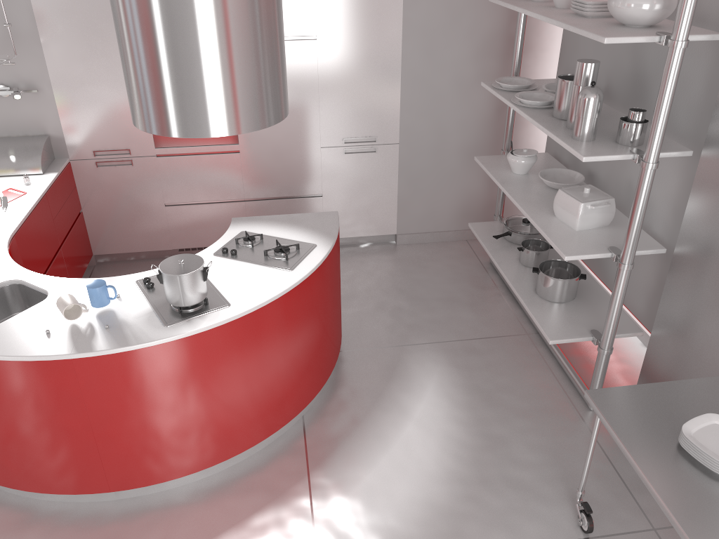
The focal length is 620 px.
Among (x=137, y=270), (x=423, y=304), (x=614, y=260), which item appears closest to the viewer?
(x=614, y=260)

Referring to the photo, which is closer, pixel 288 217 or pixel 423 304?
pixel 288 217

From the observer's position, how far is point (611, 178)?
3.66 m

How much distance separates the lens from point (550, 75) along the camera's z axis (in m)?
4.66

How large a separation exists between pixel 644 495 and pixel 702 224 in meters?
1.29

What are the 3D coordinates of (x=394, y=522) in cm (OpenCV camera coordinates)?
(16, 114, 281)

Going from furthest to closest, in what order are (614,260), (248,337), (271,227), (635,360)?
(635,360) → (271,227) → (614,260) → (248,337)

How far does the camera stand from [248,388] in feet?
9.55

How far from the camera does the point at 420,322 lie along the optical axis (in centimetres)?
418

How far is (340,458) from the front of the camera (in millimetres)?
3140

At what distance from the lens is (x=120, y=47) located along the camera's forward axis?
2334mm

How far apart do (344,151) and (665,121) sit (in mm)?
2525

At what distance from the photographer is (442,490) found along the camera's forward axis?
2.96 metres

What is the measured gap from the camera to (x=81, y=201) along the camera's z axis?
461 centimetres

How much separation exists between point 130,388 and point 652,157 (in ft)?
8.01

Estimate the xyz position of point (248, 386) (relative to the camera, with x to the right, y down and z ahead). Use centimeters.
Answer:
(-52, 55, 290)

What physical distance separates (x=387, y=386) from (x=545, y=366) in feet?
3.22

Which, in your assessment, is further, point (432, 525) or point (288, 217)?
point (288, 217)

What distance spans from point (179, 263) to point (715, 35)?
246 cm

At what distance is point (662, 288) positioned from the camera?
325 cm

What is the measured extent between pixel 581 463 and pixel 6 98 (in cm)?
422

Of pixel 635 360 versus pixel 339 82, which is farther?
pixel 339 82

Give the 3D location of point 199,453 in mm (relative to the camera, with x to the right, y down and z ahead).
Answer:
(-745, 859, 2902)
